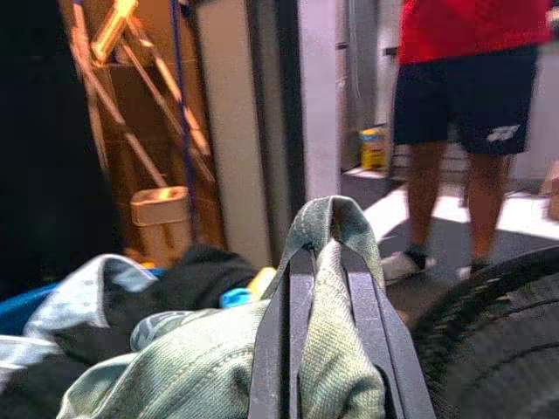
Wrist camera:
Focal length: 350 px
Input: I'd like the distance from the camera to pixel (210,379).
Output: approximately 7.4 centimetres
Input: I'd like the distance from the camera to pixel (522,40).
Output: approximately 85.2 centimetres
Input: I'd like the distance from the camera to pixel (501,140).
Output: approximately 90.8 centimetres
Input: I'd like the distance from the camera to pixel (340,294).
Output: approximately 7.8 centimetres
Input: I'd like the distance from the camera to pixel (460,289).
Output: approximately 23.3 centimetres
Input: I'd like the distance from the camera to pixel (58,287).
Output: approximately 33.2 centimetres
